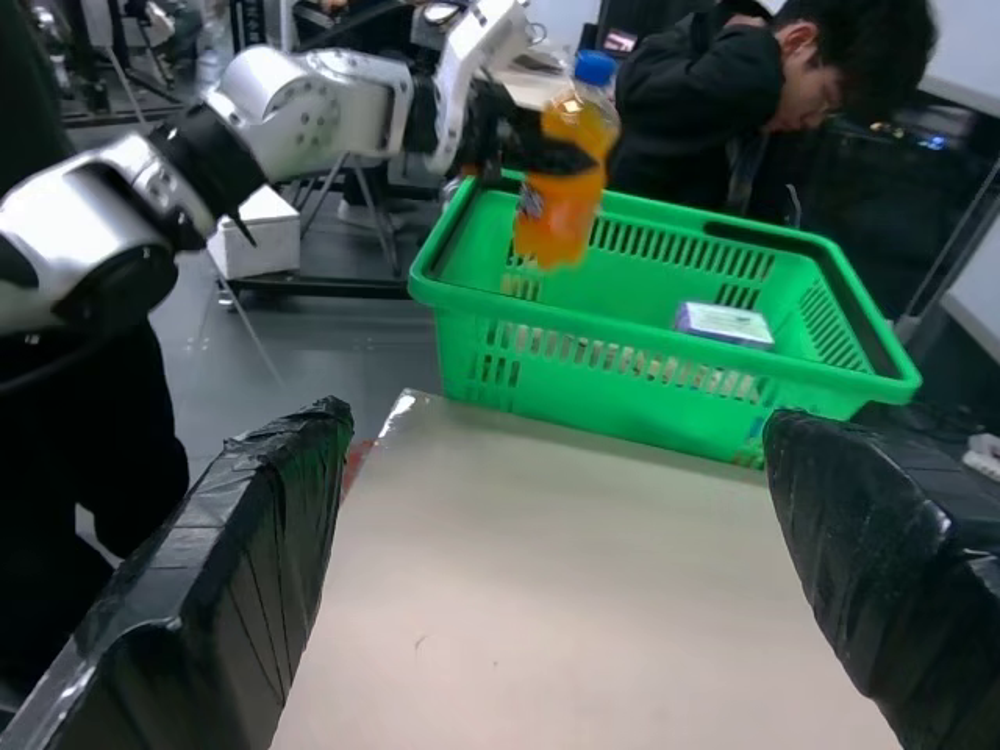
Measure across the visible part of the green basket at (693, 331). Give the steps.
Physical size ~ 41.4 cm
Edges: (410, 272), (921, 379)
Size in pixels = sqrt((921 - 410)**2 + (379 - 272)**2) = 522 px
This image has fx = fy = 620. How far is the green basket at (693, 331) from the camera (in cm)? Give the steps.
Distance = focal length * physical size / size in pixels = 620 * 41.4 / 522 = 49.2 cm
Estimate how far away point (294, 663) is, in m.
0.077
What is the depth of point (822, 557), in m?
0.083
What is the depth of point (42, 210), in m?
0.296
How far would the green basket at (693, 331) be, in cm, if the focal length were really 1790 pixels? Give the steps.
Distance = focal length * physical size / size in pixels = 1790 * 41.4 / 522 = 142.0 cm
